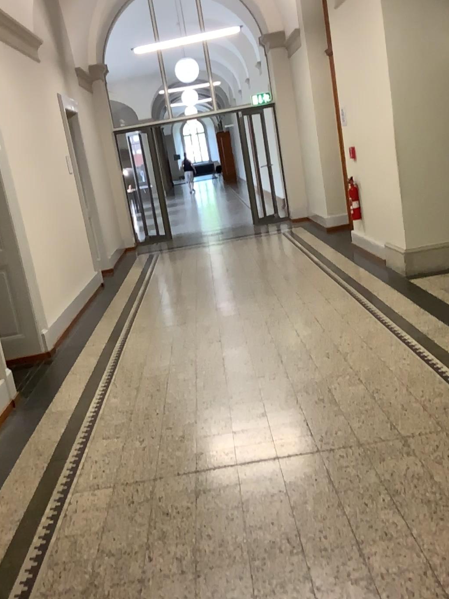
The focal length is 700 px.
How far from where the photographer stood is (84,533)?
293 centimetres

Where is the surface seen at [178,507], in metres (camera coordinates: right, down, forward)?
(-0.20, 0.90, 3.03)

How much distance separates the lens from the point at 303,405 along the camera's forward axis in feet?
13.0

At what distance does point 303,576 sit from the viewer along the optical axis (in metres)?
2.42

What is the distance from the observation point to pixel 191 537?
277 centimetres

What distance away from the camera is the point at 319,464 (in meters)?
3.22

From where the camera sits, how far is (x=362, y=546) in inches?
99.9

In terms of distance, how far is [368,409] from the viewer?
3.75 meters

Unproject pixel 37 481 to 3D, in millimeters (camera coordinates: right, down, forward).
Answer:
(-937, 913, 3484)

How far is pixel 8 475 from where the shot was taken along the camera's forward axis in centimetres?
360

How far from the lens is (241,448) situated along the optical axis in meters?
3.53
